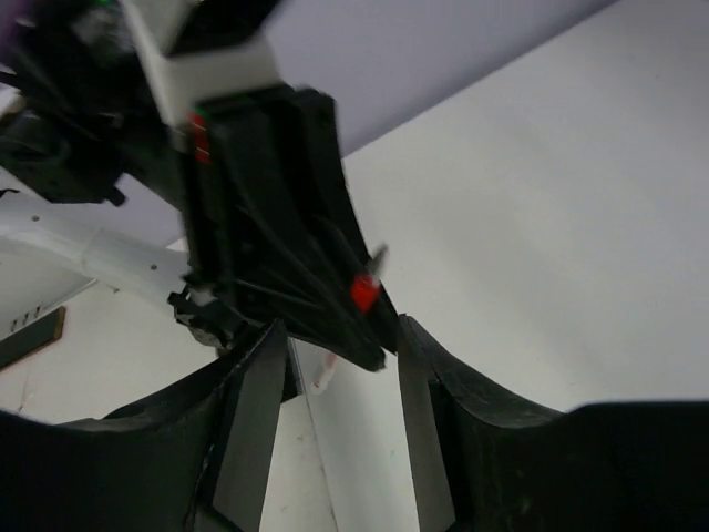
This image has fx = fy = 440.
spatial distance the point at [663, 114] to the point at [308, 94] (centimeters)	52
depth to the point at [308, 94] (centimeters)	18
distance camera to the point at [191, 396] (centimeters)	8
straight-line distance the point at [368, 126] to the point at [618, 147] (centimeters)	37
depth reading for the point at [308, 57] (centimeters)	62
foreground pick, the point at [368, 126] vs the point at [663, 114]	point at [663, 114]
